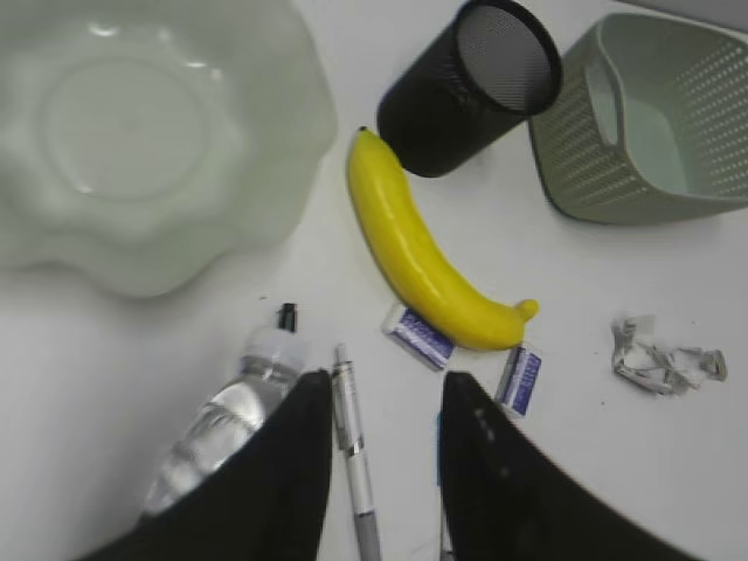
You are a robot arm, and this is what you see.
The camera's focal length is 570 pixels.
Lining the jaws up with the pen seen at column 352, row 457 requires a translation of 1.7 cm to the left and 15.2 cm down.
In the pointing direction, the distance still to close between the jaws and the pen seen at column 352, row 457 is 17.1 cm.
